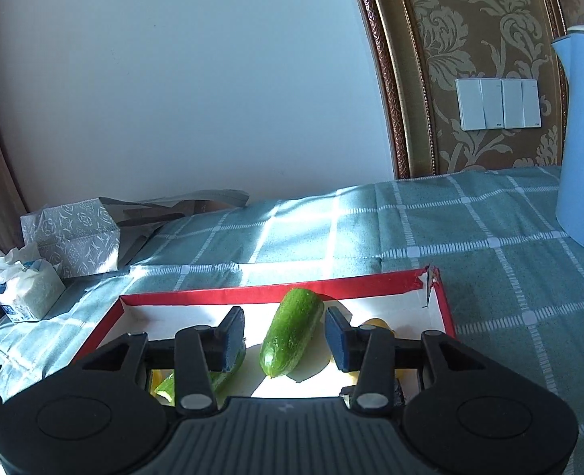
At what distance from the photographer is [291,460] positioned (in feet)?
0.133

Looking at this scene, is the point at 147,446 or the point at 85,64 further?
the point at 85,64

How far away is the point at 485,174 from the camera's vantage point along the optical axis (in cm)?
37.9

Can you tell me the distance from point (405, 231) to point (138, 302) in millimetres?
305

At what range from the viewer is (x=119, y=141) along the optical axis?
2.092 feet

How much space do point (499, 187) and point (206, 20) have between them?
1.941ft

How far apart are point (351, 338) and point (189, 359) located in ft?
0.167

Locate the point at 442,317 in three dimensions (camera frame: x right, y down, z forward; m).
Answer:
(0.102, 0.053, 0.181)

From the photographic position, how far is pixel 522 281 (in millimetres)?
207

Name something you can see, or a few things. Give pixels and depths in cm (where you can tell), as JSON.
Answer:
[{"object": "cucumber", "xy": [292, 332]}, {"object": "red-edged tray", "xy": [248, 293], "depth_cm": 25.6}, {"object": "worktop", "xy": [489, 231], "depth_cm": 27.8}]

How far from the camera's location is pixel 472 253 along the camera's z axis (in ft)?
0.849

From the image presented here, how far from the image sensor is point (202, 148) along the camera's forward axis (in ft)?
2.017

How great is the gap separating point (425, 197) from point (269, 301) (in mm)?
262

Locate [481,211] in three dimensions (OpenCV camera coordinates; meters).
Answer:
(0.232, -0.032, 0.314)

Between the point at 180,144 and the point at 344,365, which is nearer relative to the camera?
the point at 344,365

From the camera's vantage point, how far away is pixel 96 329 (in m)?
0.249

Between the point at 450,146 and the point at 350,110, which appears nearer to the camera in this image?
the point at 450,146

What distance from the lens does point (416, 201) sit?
37.6 centimetres
